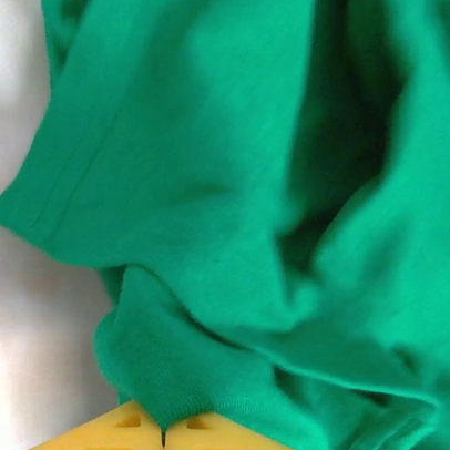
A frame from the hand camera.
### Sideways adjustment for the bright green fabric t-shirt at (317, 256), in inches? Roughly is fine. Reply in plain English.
The horizontal offset in the image from the tool tip to the bright green fabric t-shirt at (317, 256) is 2 in to the right.

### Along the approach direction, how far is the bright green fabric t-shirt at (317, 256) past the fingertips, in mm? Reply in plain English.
The approach depth from the fingertips to the bright green fabric t-shirt at (317, 256) is about 76 mm.

